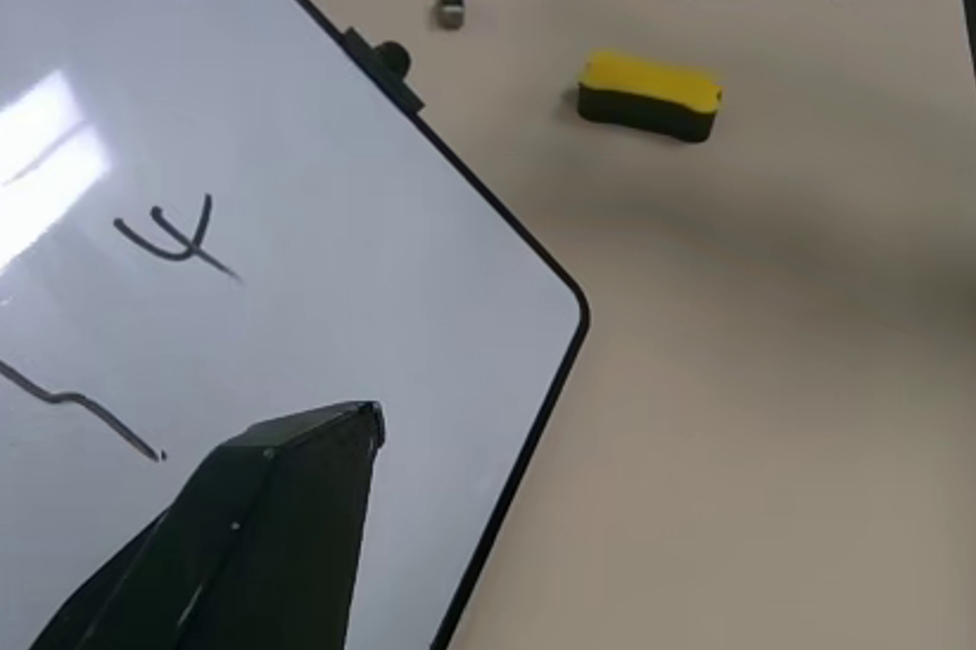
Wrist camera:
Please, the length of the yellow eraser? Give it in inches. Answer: 2.6 in
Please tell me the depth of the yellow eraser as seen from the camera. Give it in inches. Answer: 17.1 in
